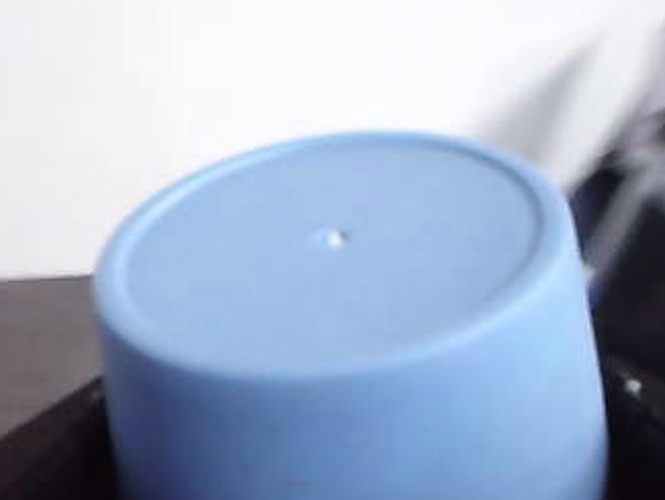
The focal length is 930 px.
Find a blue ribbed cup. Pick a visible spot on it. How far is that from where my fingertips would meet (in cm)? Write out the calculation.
Where the fingertips would meet: at (366, 392), depth ≈ 13.3 cm
Blue ribbed cup: at (336, 275), depth ≈ 9.9 cm
Forward = object depth − fingertip depth = 9.9 − 13.3 = -3.4 cm
Right of the fingertips ≈ -0.3 cm
Down from the fingertips ≈ -1.9 cm
Distance = √(forward² + right² + down²) = √((-3.4)² + (-0.3)² + (-1.9)²) = 3.9 cm
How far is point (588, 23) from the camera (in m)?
1.15
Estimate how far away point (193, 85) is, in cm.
80.2
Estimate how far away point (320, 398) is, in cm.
8.6
